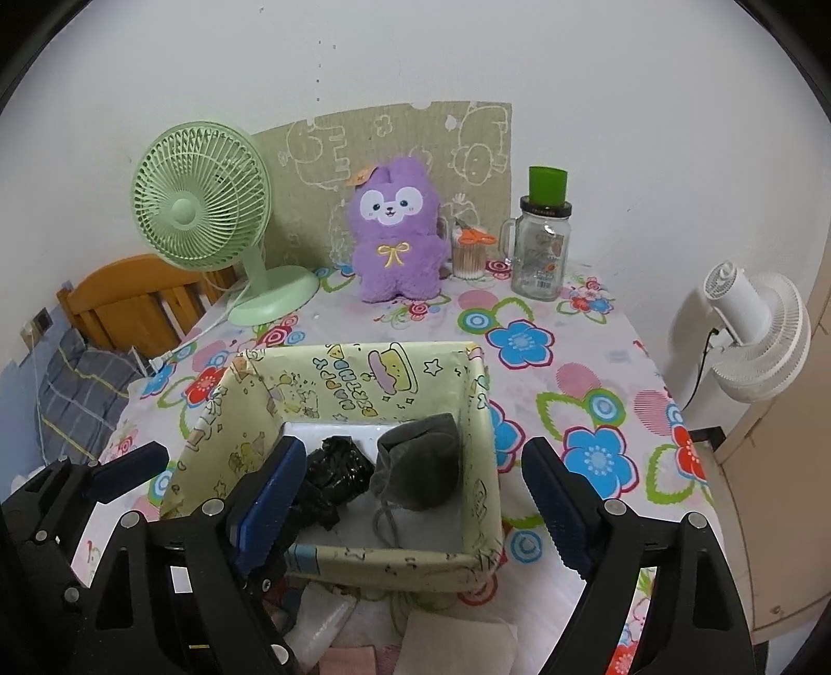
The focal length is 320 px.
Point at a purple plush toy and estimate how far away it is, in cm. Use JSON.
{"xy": [398, 234], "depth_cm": 41.4}
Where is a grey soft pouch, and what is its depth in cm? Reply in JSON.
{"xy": [421, 462], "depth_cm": 19.7}
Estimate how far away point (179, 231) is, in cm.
30.1
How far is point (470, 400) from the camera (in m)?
0.199
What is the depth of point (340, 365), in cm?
23.9
